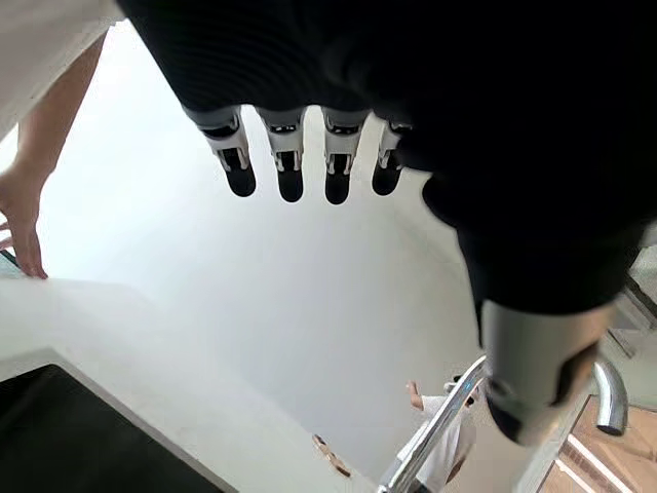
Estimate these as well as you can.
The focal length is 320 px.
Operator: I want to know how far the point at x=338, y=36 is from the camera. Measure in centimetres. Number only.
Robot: 5
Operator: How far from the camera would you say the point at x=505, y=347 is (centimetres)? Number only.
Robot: 7
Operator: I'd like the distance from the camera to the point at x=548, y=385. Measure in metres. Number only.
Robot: 0.07
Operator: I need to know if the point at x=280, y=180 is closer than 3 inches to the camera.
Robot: no
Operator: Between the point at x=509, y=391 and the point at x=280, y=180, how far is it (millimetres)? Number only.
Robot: 157
